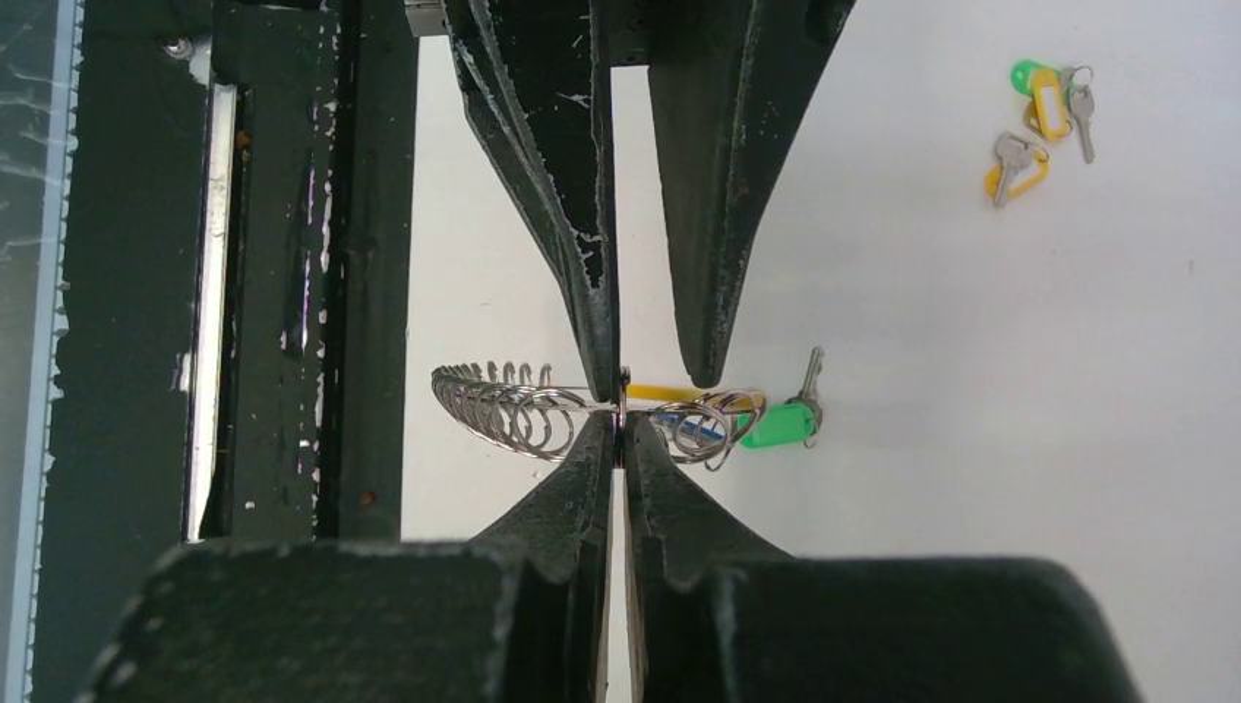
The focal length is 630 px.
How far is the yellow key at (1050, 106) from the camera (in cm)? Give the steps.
True size ≈ 4.7 cm
Edge pixels: (1043, 70), (1057, 140)
Size in the image = √((1057 − 1043)² + (140 − 70)²) = 71 px
Distance = focal length × true size / size in the image = 630 × 4.7 / 71 = 41.7 cm
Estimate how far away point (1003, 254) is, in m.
0.41
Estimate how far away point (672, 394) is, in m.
0.35
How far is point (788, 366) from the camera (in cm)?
37.3
